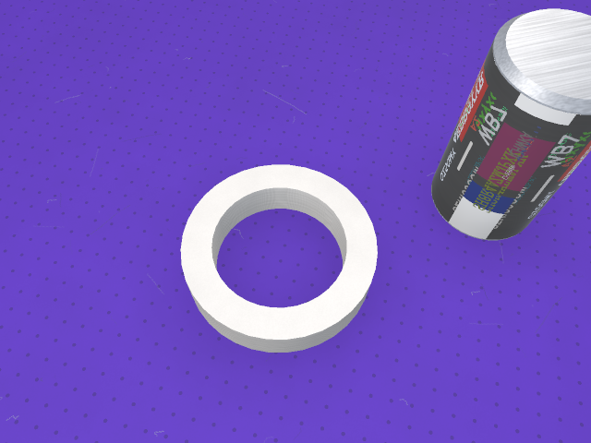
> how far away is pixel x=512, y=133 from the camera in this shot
About 23.7 cm.
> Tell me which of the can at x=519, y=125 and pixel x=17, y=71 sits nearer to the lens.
The can at x=519, y=125.
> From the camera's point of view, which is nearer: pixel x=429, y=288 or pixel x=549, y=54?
Pixel x=549, y=54.
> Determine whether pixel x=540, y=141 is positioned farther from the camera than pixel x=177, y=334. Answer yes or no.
No.
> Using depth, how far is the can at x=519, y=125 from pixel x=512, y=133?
About 0.6 cm.
